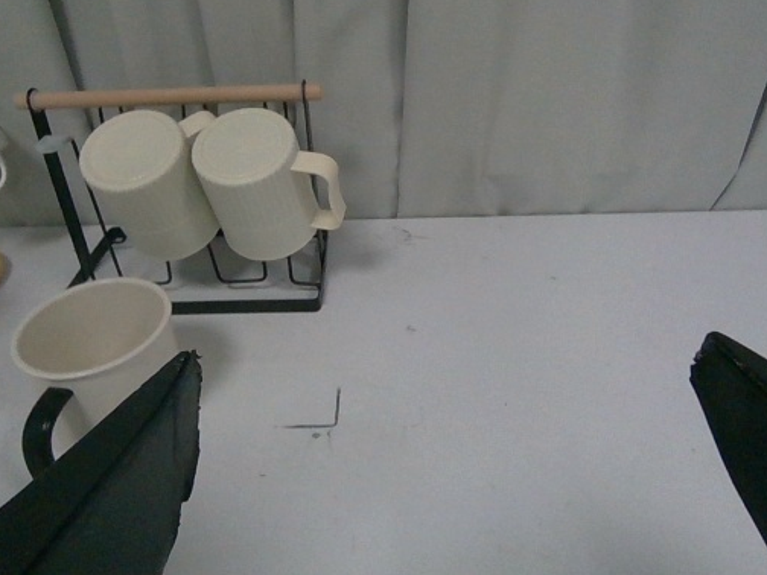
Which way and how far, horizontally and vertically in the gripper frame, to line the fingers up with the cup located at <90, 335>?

left: 0.203 meters; down: 0.207 meters

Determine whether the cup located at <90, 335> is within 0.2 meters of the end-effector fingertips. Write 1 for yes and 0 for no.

0

